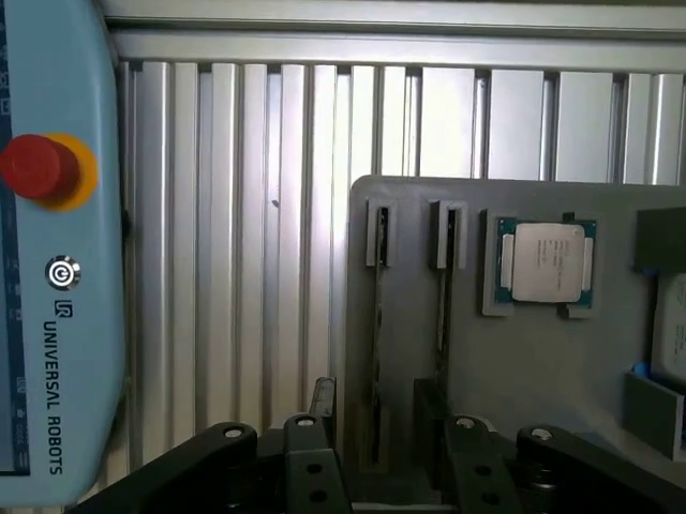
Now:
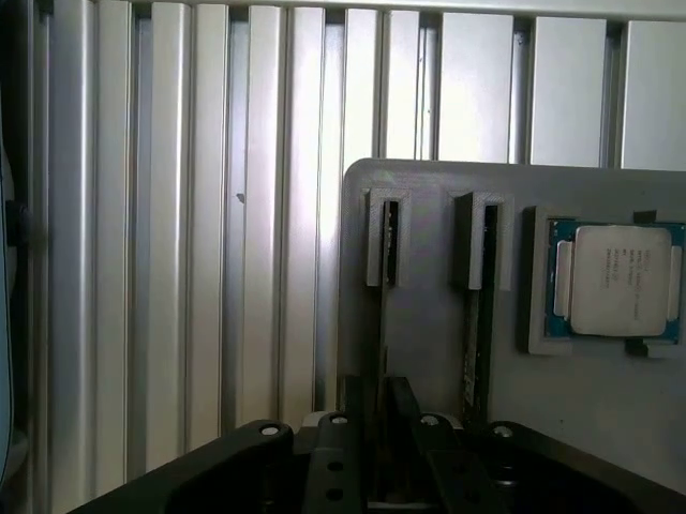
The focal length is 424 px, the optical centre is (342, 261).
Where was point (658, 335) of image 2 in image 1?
[576, 301]
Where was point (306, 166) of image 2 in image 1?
[323, 180]
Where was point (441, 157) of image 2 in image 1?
[421, 172]
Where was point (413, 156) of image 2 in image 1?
[401, 171]
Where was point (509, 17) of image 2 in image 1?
[471, 70]
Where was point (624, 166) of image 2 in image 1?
[557, 178]
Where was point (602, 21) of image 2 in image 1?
[541, 72]
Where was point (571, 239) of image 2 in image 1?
[513, 233]
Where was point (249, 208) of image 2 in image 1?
[282, 212]
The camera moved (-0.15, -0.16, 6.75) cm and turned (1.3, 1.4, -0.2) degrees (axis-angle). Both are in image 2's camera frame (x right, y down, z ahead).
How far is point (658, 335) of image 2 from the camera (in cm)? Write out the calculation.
In image 1: (576, 301)
Lens distortion: small
With the camera's turn undone = (576, 301) rotated by (-1.3, -1.4, 0.2) degrees = (563, 311)
Disparity in x = 563 - 658 = -95 px
Pixels from centre = 563 - 342 = 221 px
Depth = (focal length * move right - pixels from centre * move ahead) / disparity = (424 * (-0.15) - 221 * 6.75) / (-95) = (-63.6 - 1491.75) / (-95) = -1555.35 / (-95) = 16.4 cm
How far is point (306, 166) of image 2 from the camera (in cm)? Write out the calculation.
In image 1: (323, 180)
Lens distortion: small
With the camera's turn undone = (323, 180) rotated by (-1.3, -1.4, 0.2) degrees = (313, 190)
Disparity in y = 190 - 166 = 24 px
Pixels from centre = 190 - 261 = -71 px
Depth = (focal length * move down - pixels from centre * move ahead) / disparity = (424 * (-0.16) - (-71) * 6.75) / 24 = (-67.84 - (-479.25)) / 24 = 411.41 / 24 = 17.1 cm
